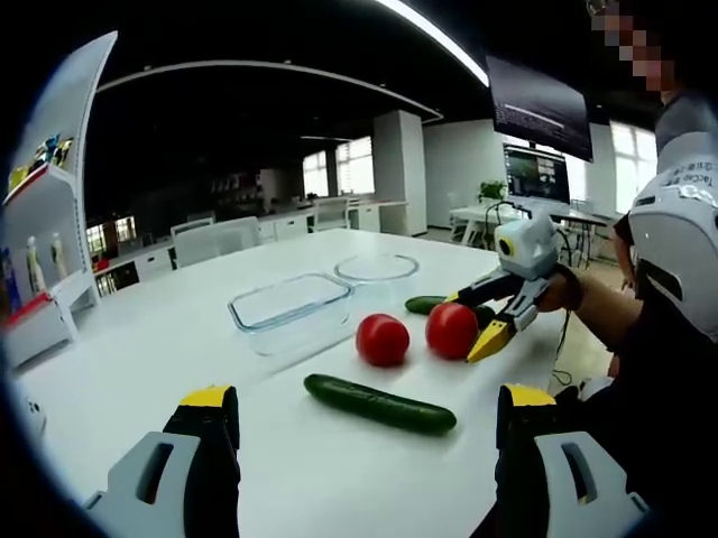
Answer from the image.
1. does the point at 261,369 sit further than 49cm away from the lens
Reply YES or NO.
NO
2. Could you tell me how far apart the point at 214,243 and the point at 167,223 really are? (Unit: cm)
Straight line: 297cm.
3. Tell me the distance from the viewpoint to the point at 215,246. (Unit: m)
I'd estimate 1.01m.
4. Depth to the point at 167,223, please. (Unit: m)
Depth: 2.68m.
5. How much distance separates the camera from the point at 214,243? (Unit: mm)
The depth is 1006mm.
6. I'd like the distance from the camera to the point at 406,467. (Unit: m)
0.15m.
